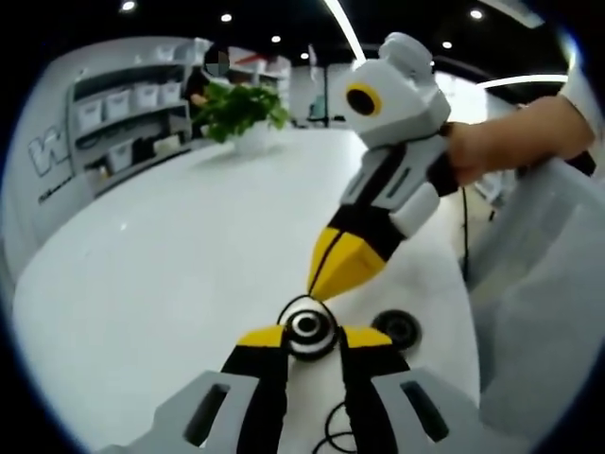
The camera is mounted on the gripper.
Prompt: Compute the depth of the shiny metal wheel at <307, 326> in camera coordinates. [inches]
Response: Estimated at 5.1 inches.

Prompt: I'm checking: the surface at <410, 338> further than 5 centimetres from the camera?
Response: Yes

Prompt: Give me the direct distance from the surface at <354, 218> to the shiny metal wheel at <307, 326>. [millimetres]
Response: approx 81 millimetres

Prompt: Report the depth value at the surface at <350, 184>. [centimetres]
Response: The surface at <350, 184> sits about 15.8 centimetres away.

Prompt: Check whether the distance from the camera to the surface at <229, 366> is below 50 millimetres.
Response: No

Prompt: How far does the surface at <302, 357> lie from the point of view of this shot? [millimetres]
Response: Its depth is about 118 millimetres.

